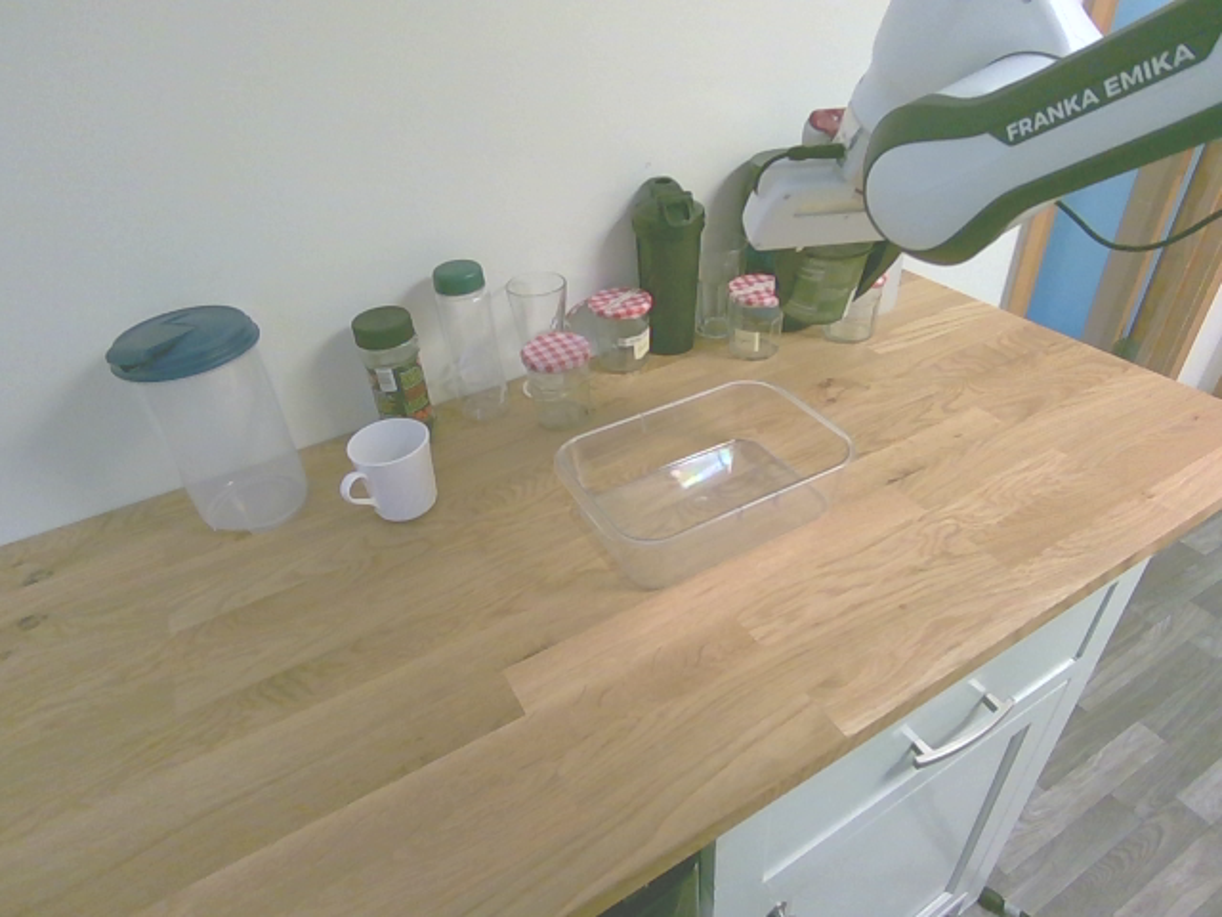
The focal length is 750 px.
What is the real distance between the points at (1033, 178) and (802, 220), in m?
0.249
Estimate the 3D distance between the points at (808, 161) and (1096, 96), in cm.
25.6
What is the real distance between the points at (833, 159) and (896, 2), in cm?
11.9
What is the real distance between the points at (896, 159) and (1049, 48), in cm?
11.5
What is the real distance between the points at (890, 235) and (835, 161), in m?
0.152
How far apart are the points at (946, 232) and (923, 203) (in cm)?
2.2
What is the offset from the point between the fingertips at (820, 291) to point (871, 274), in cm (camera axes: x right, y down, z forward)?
4.1, -1.0, -3.1
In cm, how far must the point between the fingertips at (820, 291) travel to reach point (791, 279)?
5.9
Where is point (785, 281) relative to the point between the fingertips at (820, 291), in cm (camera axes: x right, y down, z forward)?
-4.5, 0.0, -4.3
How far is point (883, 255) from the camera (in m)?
0.702
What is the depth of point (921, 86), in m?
0.501
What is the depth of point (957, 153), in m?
0.414
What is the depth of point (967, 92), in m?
0.430
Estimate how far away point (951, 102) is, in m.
0.420
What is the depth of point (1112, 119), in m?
0.354
